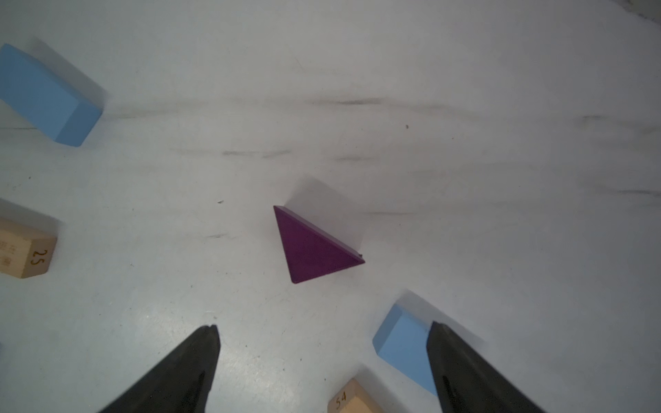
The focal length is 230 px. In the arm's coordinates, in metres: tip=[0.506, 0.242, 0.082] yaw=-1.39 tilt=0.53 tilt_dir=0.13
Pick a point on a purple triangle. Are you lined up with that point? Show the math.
Purple triangle: pixel (314, 250)
Where the gripper would land: (323, 295)
Offset right in the picture: about -0.006 m
Offset up in the picture: about 0.029 m
Picture right, in the arm's axes = (cos(yaw), sin(yaw)) = (cos(-1.39), sin(-1.39)) = (0.180, -0.984)
Picture up, in the arm's axes = (-sin(yaw), cos(yaw)) = (0.984, 0.180)
Move = offset right * picture right + offset up * picture up = -0.006 * (0.180, -0.984) + 0.029 * (0.984, 0.180) = (0.027, 0.011) m
New position = tip + move = (0.506, 0.242) + (0.027, 0.011) = (0.533, 0.253) m
Distance to move = sqrt(0.027^2 + 0.011^2) = 0.029 m
Lined up (within 0.02 m)? 0.029 >= 0.02, so no
